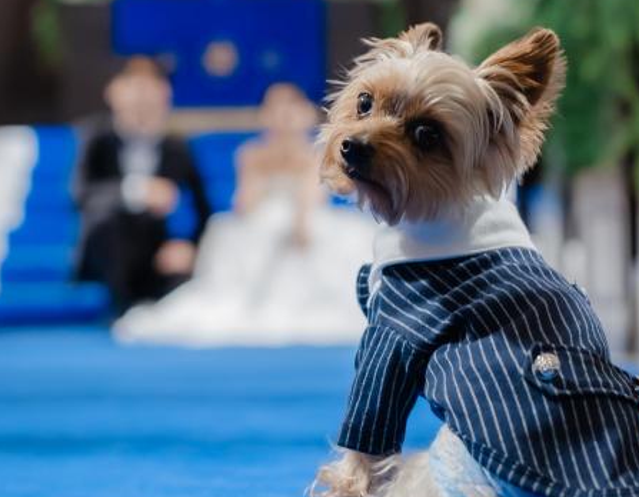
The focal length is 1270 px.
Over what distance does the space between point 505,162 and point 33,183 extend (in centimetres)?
1004

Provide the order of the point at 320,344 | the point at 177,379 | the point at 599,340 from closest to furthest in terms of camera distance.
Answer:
the point at 599,340 → the point at 177,379 → the point at 320,344

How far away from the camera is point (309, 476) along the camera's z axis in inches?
103

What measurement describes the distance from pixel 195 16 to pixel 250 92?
1089mm

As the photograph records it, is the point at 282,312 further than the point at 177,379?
Yes

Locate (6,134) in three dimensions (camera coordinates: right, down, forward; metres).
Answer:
(-3.17, -1.15, 12.84)

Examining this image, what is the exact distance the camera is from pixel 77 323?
869 centimetres

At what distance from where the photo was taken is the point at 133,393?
4444 millimetres

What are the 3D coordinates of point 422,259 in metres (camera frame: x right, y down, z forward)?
(0.15, 0.02, 1.84)

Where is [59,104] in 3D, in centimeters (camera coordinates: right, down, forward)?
(-311, -172, 1519)

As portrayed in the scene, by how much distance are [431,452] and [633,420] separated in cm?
29

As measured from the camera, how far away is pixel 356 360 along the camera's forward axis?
1.95 m

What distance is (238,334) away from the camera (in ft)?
25.2

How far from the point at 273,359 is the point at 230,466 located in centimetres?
312

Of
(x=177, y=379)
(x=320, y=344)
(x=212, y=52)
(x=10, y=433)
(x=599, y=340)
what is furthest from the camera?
(x=212, y=52)

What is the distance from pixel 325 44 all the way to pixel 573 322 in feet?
43.8

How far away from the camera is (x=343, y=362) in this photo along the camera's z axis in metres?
5.72

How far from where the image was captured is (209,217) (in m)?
8.60

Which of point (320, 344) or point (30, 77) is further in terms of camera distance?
point (30, 77)

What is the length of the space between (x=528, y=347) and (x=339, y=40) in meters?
13.4

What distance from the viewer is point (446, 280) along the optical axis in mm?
1806

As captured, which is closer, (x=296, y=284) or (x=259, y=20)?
(x=296, y=284)

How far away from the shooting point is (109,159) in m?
8.59
